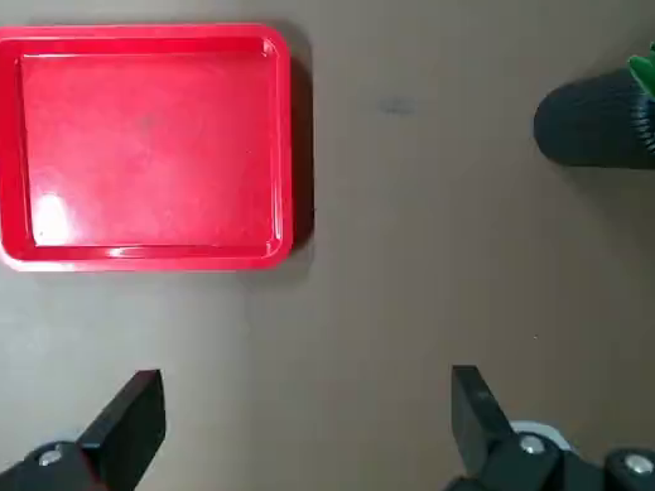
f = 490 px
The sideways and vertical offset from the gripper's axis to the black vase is 23.8 cm right and 9.2 cm up.
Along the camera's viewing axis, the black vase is 43.1 cm out.
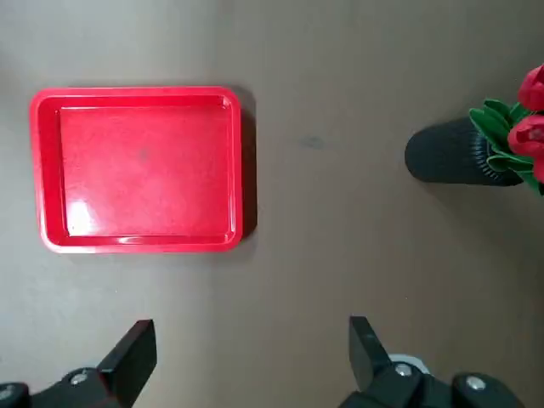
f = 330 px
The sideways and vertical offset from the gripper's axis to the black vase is 23.8 cm right and 9.1 cm up.
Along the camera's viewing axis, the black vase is 42.5 cm out.
